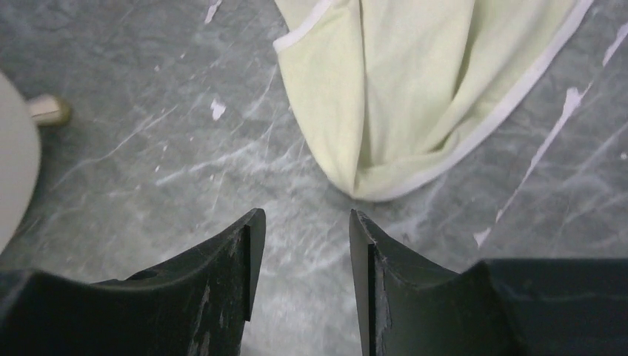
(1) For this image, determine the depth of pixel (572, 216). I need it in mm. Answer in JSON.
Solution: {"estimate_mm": 158}
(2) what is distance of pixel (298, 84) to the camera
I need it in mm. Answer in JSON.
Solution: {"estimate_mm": 198}
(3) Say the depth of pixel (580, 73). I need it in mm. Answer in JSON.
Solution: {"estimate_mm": 161}
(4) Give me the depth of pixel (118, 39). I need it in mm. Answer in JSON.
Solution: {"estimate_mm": 248}
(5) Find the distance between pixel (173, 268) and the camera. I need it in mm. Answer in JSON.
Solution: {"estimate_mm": 81}
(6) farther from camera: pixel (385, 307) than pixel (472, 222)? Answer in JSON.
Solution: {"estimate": false}
